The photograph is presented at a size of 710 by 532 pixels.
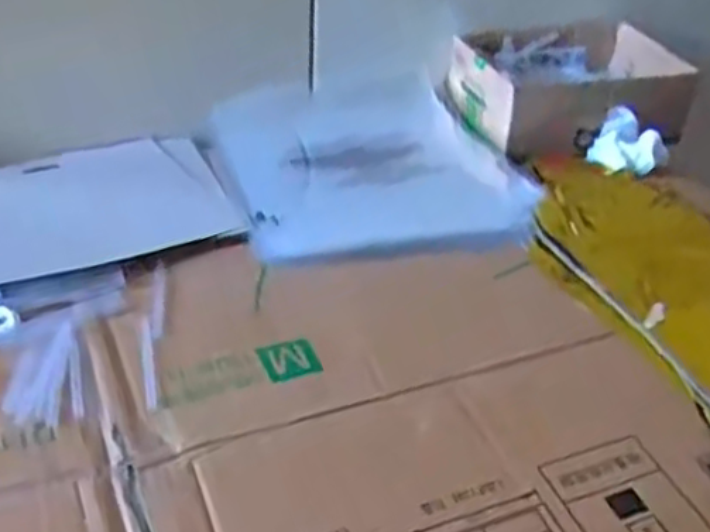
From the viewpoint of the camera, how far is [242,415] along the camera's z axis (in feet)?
1.622

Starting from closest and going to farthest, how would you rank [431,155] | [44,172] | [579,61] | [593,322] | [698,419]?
[698,419]
[593,322]
[44,172]
[431,155]
[579,61]

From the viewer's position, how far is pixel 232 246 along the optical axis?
0.631m

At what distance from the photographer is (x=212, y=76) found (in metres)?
0.789

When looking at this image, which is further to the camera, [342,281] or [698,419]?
[342,281]

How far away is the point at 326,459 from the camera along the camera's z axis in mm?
472

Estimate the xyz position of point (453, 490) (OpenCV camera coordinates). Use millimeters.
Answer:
(52, 119, 460)

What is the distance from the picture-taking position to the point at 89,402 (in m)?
0.498

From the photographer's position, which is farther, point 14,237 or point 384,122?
point 384,122

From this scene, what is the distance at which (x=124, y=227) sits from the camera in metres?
0.628

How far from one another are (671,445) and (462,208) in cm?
25.9

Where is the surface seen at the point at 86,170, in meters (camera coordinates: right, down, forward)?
(-0.213, -0.076, 0.692)

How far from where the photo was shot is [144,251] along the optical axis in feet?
2.020

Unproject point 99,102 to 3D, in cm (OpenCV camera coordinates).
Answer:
(-22.9, -14.7, 78.1)

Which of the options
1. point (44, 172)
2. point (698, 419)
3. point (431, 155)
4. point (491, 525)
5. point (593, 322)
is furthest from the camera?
point (431, 155)

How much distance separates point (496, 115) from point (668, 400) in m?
0.322

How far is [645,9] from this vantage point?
0.898 m

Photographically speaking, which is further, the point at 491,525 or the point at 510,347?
the point at 510,347

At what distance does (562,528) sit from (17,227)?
0.412m

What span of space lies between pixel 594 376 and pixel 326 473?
182 mm

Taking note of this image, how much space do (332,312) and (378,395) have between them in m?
0.078

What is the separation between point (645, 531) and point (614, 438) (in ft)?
0.198

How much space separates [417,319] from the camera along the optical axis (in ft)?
1.856
